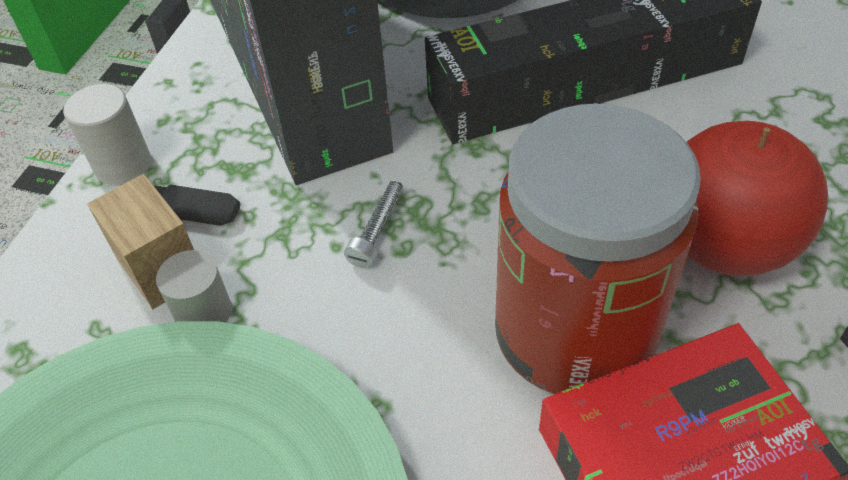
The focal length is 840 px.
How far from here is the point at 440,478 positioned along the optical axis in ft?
1.118

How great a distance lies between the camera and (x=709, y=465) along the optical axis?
0.310 meters

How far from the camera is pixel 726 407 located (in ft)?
1.063

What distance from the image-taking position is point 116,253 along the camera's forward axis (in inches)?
15.76

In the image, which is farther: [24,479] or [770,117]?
[770,117]

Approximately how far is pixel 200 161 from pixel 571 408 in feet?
0.823

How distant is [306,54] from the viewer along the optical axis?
388mm

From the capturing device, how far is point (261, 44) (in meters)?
0.374

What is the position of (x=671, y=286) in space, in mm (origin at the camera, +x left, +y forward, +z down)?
(-92, 310, 17)

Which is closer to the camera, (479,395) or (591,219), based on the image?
(591,219)

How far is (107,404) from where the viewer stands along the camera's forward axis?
0.359 m

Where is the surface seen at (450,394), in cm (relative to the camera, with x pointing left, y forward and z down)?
(-1.2, 36.5, 6.7)

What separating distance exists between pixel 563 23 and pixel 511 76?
46 mm

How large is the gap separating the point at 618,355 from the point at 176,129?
0.939ft

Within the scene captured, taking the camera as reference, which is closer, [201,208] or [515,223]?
[515,223]

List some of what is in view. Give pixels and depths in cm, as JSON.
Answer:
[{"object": "cylinder", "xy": [108, 133], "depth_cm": 42.6}, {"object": "jar", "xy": [591, 242], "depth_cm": 27.8}]

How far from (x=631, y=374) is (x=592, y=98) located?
0.623 ft

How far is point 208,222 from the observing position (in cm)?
42.8
